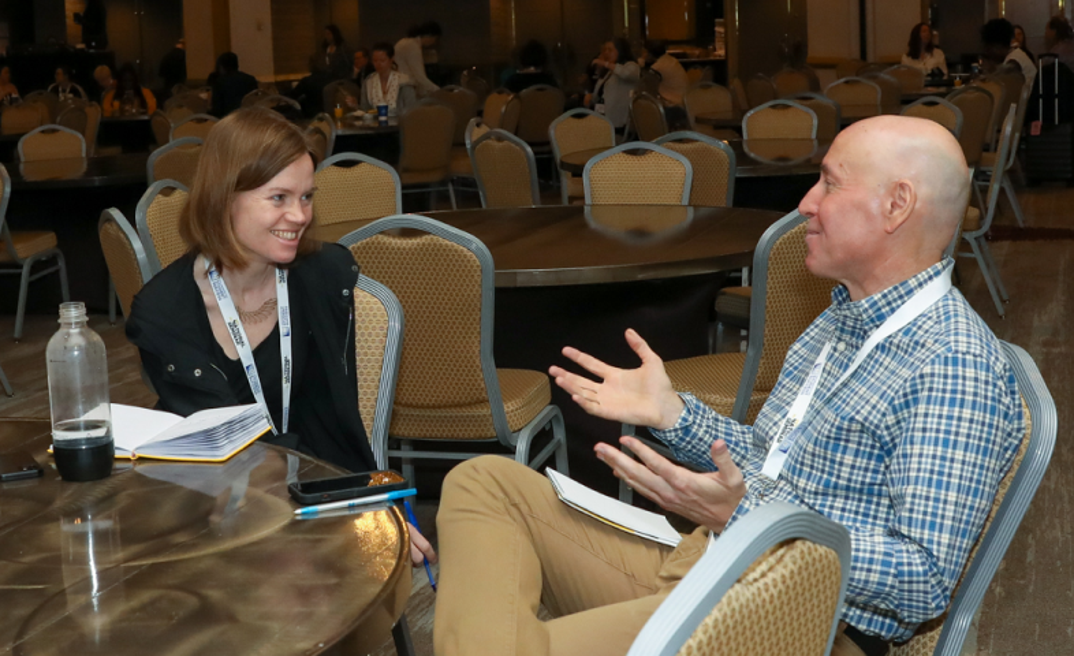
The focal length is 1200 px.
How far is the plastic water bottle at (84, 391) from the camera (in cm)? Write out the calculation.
Edges: (70, 302), (85, 481)
Real size across the view ≈ 25.7 cm
Size in the image = √((85 − 70)² + (481 − 302)²) = 180 px
Distance = focal length × real size / size in the image = 1200 × 25.7 / 180 = 171.3 cm
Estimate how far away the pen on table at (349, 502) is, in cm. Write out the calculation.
Edges: (295, 513), (417, 491)
Real size across the view ≈ 16.0 cm
Size in the image = √((417 − 295)² + (513 − 491)²) = 124 px
Distance = focal length × real size / size in the image = 1200 × 16.0 / 124 = 154.8 cm
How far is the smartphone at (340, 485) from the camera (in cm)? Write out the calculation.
Edges: (290, 495), (405, 479)
Real size across the view ≈ 15.1 cm
Size in the image = √((405 − 290)² + (495 − 479)²) = 116 px
Distance = focal length × real size / size in the image = 1200 × 15.1 / 116 = 156.2 cm
